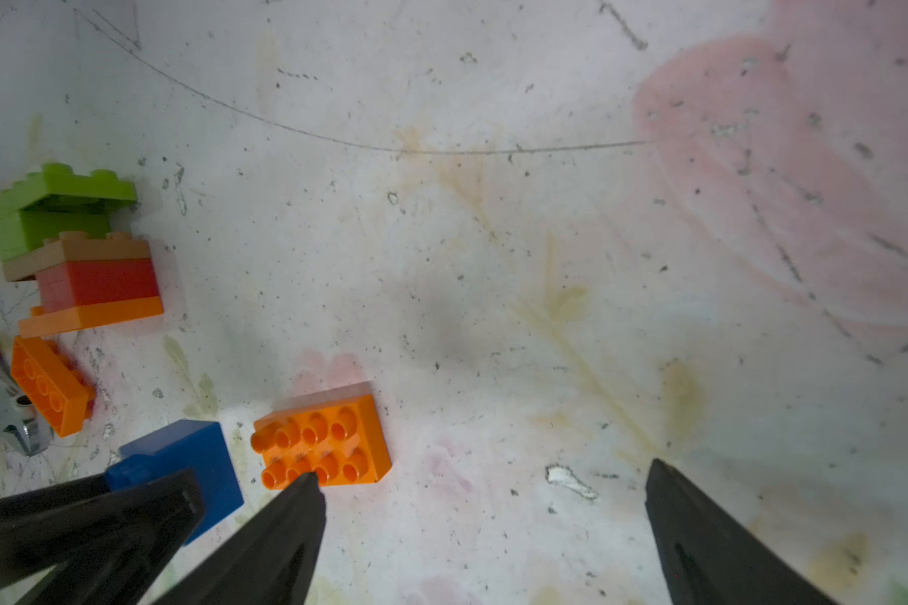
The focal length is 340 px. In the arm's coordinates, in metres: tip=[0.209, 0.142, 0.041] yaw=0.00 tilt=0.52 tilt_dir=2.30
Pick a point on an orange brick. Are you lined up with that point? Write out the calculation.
Orange brick: at (323, 438)
Spot straight below the gripper: (515, 435)
Gap right in the image ≈ -0.079 m
Gap up in the image ≈ -0.010 m
Image right, in the arm's axes = (cos(yaw), sin(yaw)) = (cos(0.00), sin(0.00)) = (1.000, 0.000)
Image up, in the arm's axes = (-sin(yaw), cos(yaw)) = (0.000, 1.000)
Move = gap right * image right + gap up * image up = -0.079 * (1.000, 0.000) + (-0.010) * (0.000, 1.000) = (-0.079, -0.010) m
Goal = tip + move = (0.209, 0.142) + (-0.079, -0.010) = (0.130, 0.132) m
Length of the move = sqrt((-0.079)^2 + (-0.010)^2) = 0.080 m
Lined up (within 0.02 m)? 0.080 >= 0.02, so no
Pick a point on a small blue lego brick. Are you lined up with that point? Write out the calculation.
Small blue lego brick: at (188, 443)
Spot straight below the gripper: (515, 435)
Gap right in the image ≈ -0.105 m
Gap up in the image ≈ 0.000 m
Image right, in the arm's axes = (cos(yaw), sin(yaw)) = (cos(0.00), sin(0.00)) = (1.000, 0.000)
Image up, in the arm's axes = (-sin(yaw), cos(yaw)) = (0.000, 1.000)
Move = gap right * image right + gap up * image up = -0.105 * (1.000, 0.000) + 0.000 * (0.000, 1.000) = (-0.105, 0.000) m
Goal = tip + move = (0.209, 0.142) + (-0.105, 0.000) = (0.104, 0.142) m
Length of the move = sqrt((-0.105)^2 + 0.000^2) = 0.105 m
Lined up (within 0.02 m)? 0.105 >= 0.02, so no
